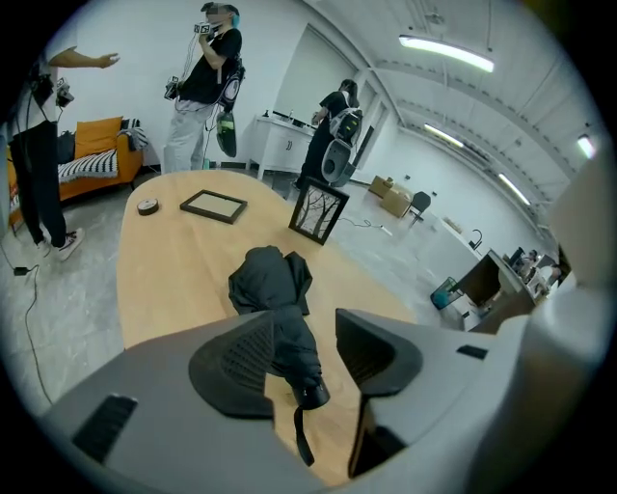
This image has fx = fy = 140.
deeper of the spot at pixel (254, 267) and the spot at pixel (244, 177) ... spot at pixel (244, 177)
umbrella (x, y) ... (270, 279)
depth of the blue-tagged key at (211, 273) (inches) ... Blue-tagged key not visible
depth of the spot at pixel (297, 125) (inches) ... 82.4
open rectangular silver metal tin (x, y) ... Not in the image
